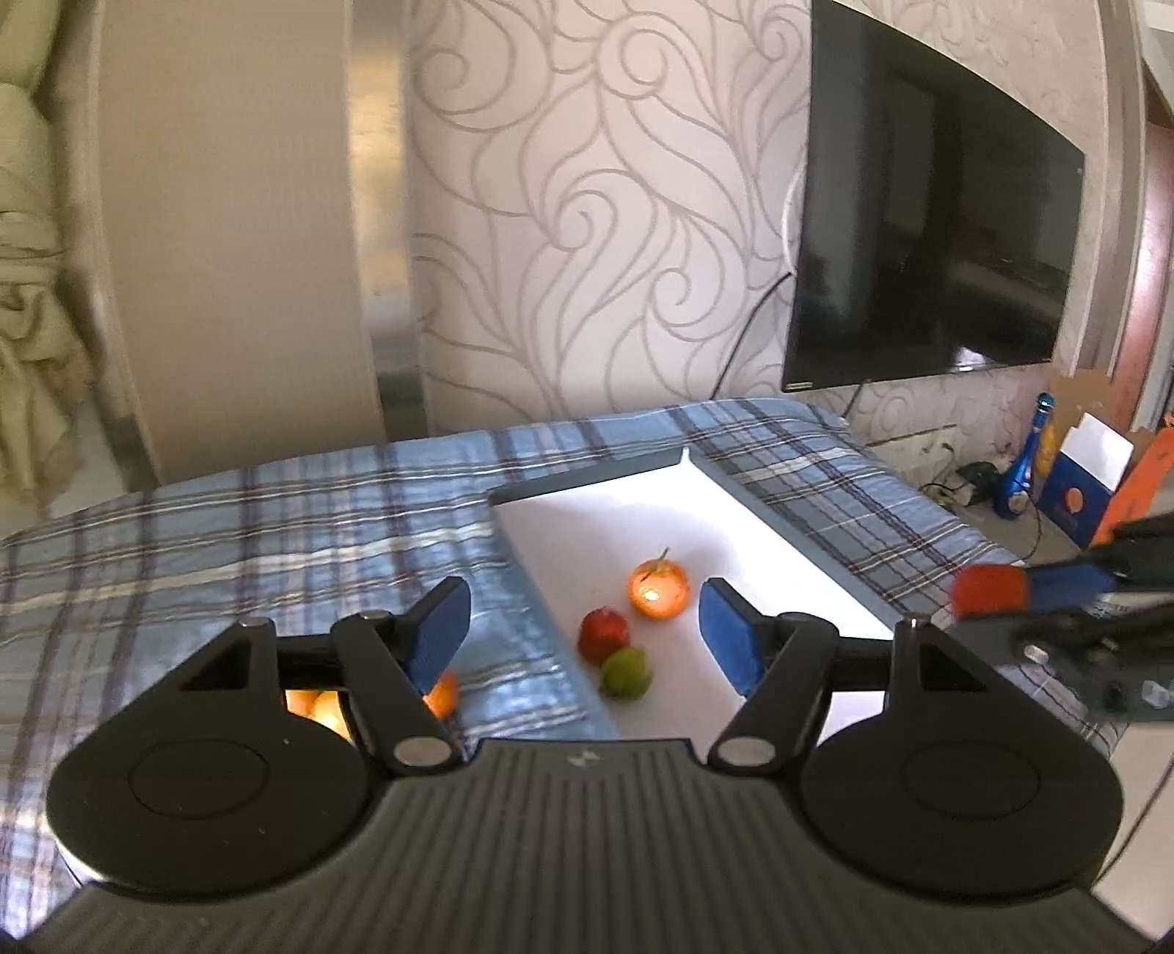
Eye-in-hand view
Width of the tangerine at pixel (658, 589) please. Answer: Approximately 1.5 in.
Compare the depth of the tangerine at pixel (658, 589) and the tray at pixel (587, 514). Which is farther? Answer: The tray.
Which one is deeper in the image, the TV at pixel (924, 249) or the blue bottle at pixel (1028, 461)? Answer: The blue bottle.
